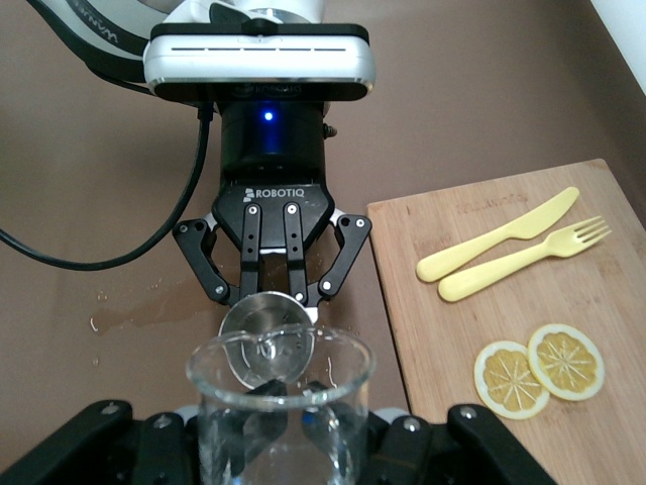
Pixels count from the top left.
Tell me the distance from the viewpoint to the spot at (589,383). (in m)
Looks like 0.297 metres.
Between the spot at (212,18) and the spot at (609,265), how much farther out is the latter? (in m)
Depth difference is 0.121 metres.
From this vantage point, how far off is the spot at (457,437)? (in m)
It's 0.101 metres away.
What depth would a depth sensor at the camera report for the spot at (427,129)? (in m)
The camera is 0.434 metres from the spot at (427,129).
